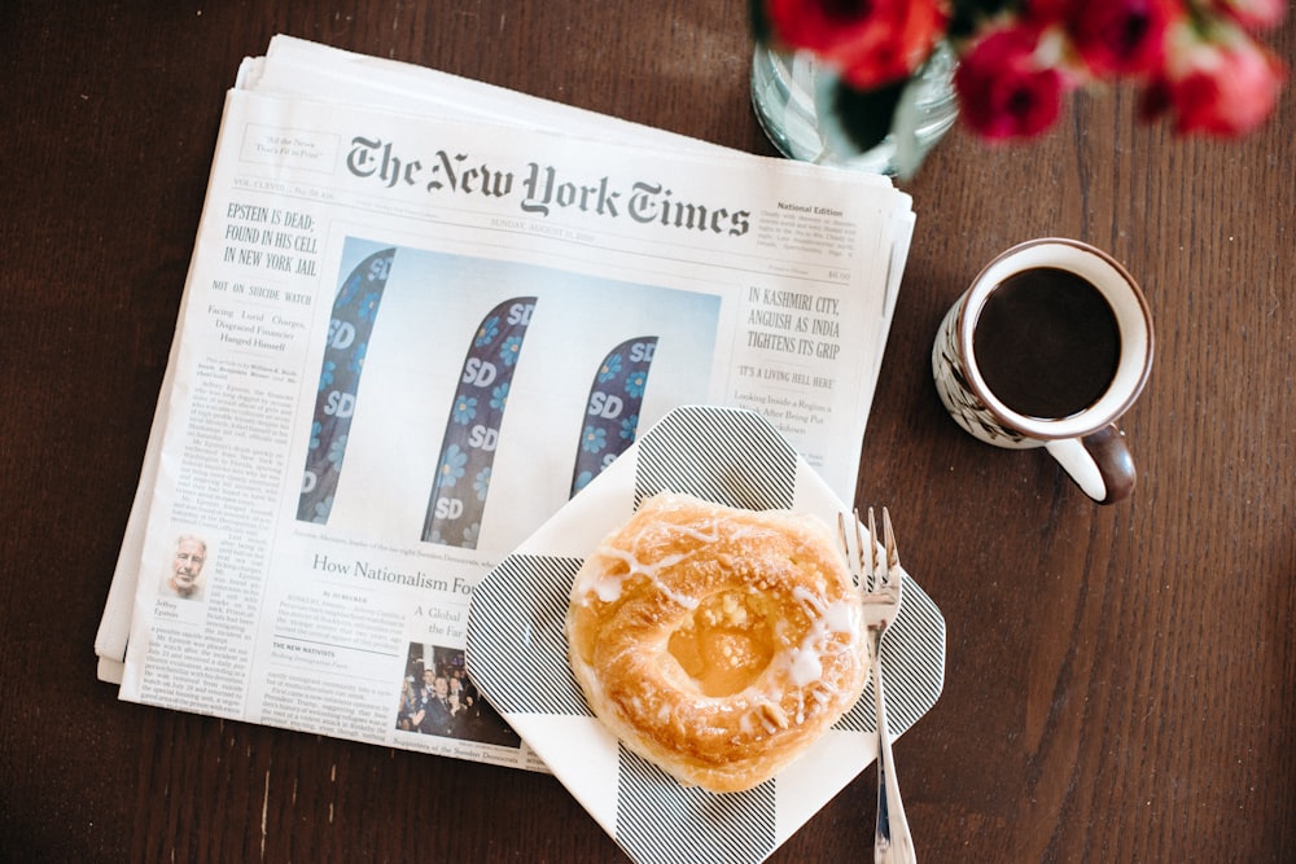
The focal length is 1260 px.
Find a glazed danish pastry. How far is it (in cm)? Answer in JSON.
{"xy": [717, 637], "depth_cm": 53.0}
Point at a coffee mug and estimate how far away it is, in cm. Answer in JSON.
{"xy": [1049, 359], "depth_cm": 53.3}
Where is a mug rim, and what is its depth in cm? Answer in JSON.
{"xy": [1087, 413], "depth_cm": 51.9}
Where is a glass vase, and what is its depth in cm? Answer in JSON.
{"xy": [824, 136], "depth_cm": 54.1}
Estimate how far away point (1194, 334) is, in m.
0.58
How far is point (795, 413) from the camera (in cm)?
57.0
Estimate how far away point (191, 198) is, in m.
0.58
